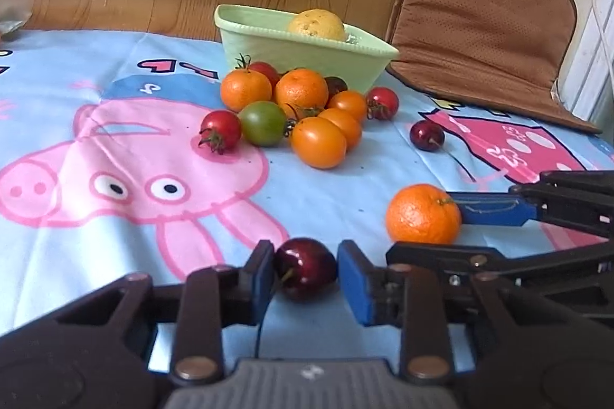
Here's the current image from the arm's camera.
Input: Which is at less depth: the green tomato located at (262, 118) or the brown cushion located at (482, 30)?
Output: The green tomato.
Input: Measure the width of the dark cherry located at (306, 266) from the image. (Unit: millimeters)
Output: 23 millimeters.
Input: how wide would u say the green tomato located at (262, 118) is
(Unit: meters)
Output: 0.029 meters.
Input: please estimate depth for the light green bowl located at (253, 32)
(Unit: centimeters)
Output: 30.2 centimeters.
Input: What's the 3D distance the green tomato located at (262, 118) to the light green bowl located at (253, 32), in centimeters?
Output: 9.8 centimeters.
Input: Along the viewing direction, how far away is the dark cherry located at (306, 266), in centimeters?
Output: 14.5 centimeters.
